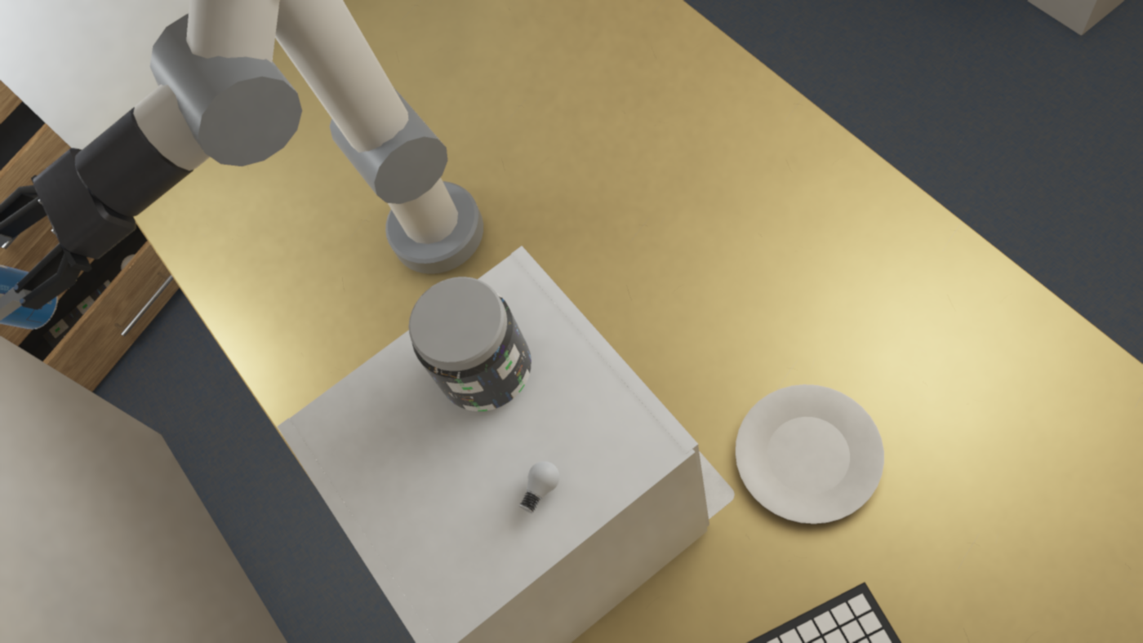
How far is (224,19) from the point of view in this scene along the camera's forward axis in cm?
79.2

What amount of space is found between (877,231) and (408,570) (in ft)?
2.247

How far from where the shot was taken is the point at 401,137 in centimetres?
102.8

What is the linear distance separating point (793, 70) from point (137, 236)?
1.488 m

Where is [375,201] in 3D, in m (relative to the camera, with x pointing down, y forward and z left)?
(-0.157, 1.296, 0.257)

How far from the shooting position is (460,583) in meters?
0.787

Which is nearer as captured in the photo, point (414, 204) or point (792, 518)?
point (792, 518)

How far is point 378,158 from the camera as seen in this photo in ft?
3.374

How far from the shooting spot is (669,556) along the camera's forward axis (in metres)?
1.017

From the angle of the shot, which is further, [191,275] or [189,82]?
[191,275]

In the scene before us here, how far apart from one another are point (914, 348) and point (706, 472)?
0.886 feet

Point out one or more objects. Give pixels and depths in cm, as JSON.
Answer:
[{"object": "bulb", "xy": [539, 484], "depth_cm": 78.8}]

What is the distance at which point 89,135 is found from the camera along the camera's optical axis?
4.560ft

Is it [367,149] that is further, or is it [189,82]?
[367,149]

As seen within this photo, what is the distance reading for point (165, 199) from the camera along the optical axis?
1.355 meters

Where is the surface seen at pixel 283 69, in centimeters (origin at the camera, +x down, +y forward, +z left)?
(-36.4, 142.4, 41.6)

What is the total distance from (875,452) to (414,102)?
2.512 feet

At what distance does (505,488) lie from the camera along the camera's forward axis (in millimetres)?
814
